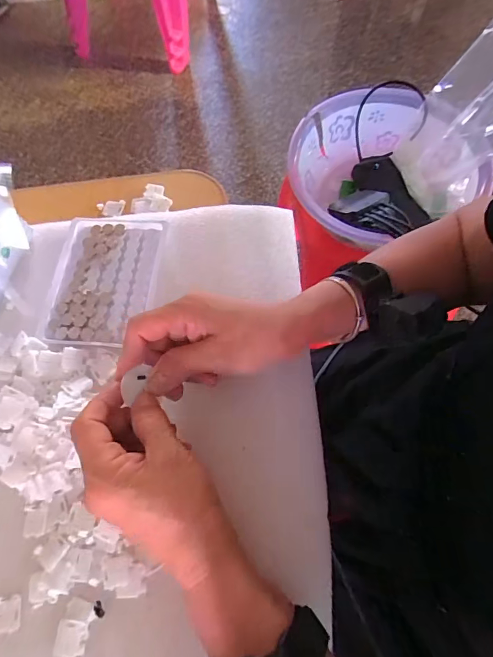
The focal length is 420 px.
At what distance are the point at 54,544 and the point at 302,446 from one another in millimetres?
190

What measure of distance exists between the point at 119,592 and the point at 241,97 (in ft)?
5.186

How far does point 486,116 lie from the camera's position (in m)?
0.593

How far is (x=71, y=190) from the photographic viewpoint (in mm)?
449

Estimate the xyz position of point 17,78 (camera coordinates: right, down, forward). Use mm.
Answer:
(-870, -950, 1577)

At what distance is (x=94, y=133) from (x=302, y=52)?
2.748 ft

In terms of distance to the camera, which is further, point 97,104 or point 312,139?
point 97,104

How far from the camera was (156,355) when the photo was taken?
302 mm

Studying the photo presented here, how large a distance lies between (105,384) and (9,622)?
0.169 metres

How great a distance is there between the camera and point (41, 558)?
0.289 meters

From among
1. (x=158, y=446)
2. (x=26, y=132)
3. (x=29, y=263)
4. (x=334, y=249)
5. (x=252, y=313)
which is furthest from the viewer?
(x=26, y=132)

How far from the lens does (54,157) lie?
1409 millimetres

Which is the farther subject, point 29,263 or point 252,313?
point 29,263

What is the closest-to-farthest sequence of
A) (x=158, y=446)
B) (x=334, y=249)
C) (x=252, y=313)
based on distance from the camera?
1. (x=158, y=446)
2. (x=252, y=313)
3. (x=334, y=249)

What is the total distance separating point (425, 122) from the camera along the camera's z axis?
0.683 m

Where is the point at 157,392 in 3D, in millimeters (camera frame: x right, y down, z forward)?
(-63, 45, 294)

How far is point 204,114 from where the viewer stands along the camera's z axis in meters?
1.486

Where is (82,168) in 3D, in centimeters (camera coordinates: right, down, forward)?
(-55.3, -54.0, 139.8)

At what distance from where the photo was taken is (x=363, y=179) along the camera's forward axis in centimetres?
70.4

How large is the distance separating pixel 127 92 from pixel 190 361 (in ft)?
5.269

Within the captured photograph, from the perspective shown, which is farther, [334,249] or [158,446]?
[334,249]

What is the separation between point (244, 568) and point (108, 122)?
1.574m

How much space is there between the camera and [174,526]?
0.237m
